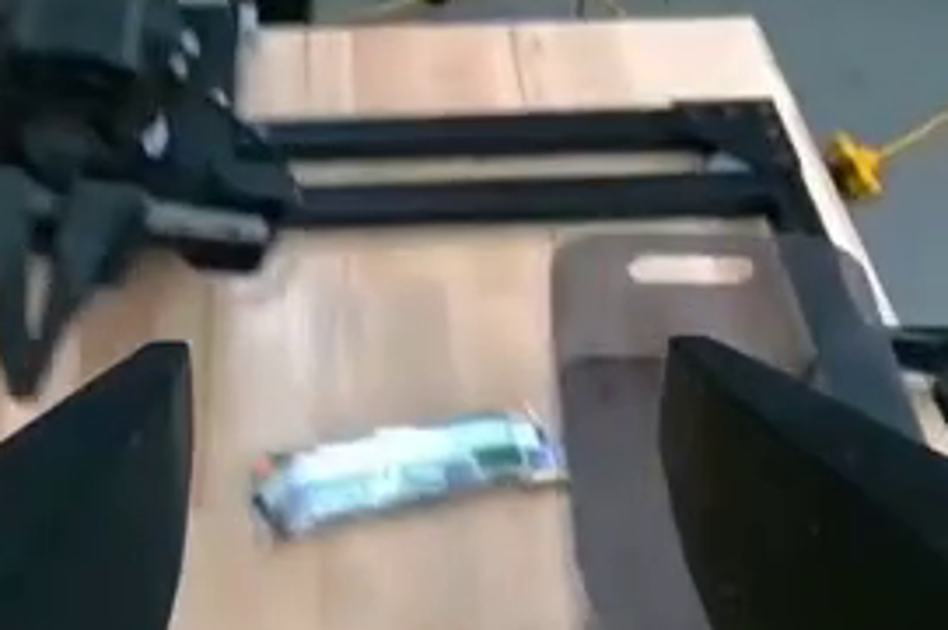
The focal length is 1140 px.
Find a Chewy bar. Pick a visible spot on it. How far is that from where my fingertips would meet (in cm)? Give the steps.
Where the fingertips would meet: at (430, 383), depth ≈ 10.9 cm
Chewy bar: at (386, 470), depth ≈ 51.8 cm
Ahead = object depth − fingertip depth = 51.8 − 10.9 = 40.9 cm
Right of the fingertips ≈ 1.9 cm
Down from the fingertips ≈ 10.9 cm
Distance = √(ahead² + right² + down²) = √(40.9² + 1.9² + 10.9²) = 42.4 cm
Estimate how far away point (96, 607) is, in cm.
7.4
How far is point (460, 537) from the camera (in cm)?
50.9
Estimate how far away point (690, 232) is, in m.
0.634
